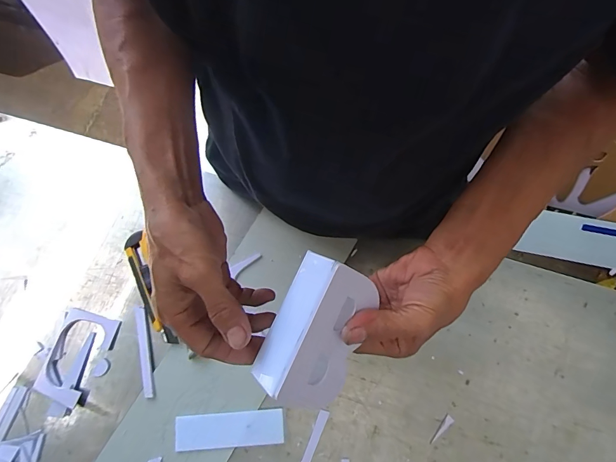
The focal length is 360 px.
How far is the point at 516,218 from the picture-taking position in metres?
0.311

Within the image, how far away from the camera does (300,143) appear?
0.993ft

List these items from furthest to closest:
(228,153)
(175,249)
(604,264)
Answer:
(604,264) → (228,153) → (175,249)

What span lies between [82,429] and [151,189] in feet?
1.215

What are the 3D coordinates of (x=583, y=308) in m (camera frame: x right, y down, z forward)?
(0.359, 0.101, 0.472)

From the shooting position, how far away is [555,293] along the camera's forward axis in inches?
18.81

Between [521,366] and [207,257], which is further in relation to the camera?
[521,366]

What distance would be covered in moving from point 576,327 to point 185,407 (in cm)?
50.9

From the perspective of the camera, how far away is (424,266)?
315 millimetres

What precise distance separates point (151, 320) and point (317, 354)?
0.996ft

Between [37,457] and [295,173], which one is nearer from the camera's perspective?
[295,173]

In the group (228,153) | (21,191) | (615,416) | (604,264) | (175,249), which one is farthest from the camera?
(604,264)

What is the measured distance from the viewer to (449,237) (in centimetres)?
32.1

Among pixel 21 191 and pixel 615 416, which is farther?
pixel 21 191

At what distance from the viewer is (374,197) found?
0.331 meters

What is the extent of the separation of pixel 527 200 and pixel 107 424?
1.760ft

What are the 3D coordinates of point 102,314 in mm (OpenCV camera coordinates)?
(-280, 114, 492)

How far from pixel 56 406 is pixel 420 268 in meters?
0.481

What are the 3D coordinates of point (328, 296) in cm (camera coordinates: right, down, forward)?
(1.5, 4.8, 26.5)

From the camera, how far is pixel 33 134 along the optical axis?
57.8 cm

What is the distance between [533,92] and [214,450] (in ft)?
1.639

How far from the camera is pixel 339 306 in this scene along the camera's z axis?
0.271 metres

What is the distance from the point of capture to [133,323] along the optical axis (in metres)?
0.488
